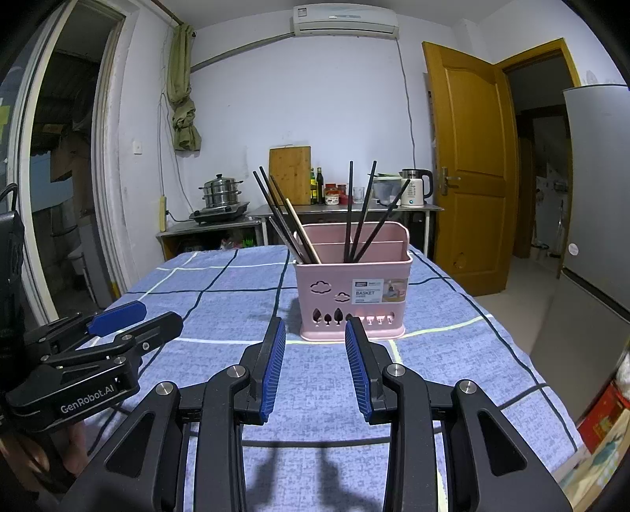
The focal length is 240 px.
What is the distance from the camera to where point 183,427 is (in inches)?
2.36

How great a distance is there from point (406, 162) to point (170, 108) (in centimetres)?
186.8

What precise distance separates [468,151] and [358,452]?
1771 millimetres

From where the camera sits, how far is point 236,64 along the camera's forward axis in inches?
54.19

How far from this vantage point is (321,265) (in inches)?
11.09

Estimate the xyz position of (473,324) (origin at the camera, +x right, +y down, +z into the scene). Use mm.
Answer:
(238, 88, 295)

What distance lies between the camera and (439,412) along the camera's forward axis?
0.063 m

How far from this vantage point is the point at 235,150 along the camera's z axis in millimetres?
1642

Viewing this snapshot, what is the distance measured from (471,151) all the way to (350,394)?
68.41 inches

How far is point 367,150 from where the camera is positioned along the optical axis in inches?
64.22

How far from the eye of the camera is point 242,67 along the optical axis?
139.0cm

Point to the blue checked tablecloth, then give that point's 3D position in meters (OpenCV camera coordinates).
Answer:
(221, 299), at (-0.177, 0.066, 0.443)

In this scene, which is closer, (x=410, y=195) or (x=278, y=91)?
(x=410, y=195)

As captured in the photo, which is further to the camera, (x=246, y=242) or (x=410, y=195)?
(x=246, y=242)

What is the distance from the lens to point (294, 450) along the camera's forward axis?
0.534 ft

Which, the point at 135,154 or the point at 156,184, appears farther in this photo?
the point at 156,184

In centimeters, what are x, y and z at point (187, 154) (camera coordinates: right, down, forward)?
(-101.4, -89.3, 162.8)

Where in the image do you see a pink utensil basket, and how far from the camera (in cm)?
[352,294], 29.3 cm

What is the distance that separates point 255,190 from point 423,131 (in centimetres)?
140.6
